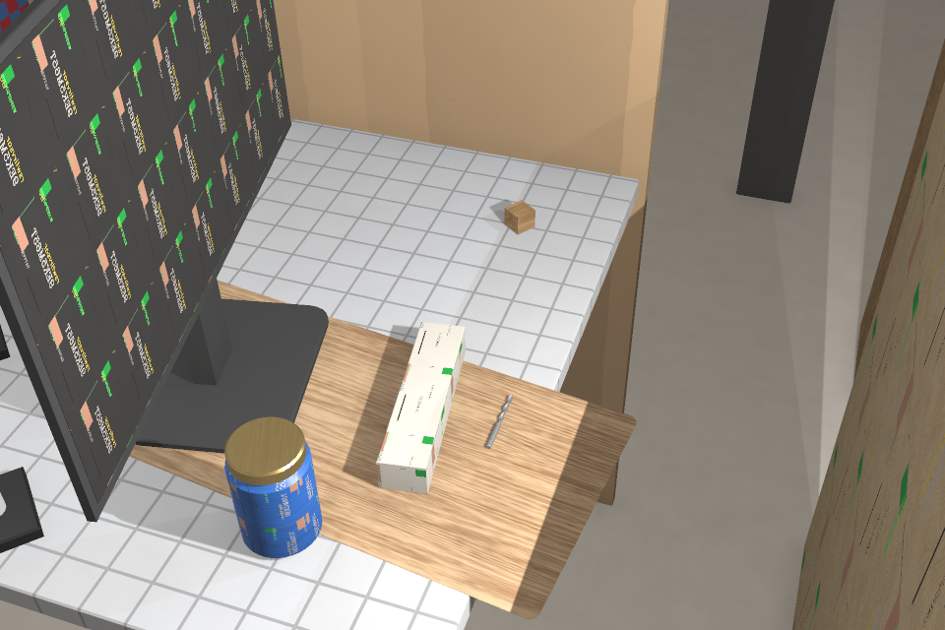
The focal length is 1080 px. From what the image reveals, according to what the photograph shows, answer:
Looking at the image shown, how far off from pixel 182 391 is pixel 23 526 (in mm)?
206

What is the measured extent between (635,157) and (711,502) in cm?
71.9

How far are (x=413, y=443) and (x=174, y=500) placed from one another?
232mm

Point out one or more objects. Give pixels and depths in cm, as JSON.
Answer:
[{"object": "jar", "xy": [273, 487], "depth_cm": 90.2}, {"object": "box", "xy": [421, 409], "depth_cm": 105.1}]

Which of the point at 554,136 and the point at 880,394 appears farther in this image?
the point at 554,136

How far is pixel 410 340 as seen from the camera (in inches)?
46.52

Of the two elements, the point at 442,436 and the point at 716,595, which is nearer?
the point at 442,436

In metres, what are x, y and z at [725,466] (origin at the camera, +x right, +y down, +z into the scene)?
(0.446, 0.266, 1.903)

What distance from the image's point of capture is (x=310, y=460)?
928mm

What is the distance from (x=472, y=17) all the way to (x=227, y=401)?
1.871 ft

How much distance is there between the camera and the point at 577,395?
5.571 feet

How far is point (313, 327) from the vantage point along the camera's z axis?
118.5 centimetres

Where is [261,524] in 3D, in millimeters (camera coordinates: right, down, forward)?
(-181, 180, 929)

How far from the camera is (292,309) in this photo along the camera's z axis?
1208 millimetres

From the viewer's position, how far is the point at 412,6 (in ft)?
4.446

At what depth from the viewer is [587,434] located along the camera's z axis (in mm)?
1072

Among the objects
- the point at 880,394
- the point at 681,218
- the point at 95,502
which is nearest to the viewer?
the point at 95,502

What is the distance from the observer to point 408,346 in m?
1.173
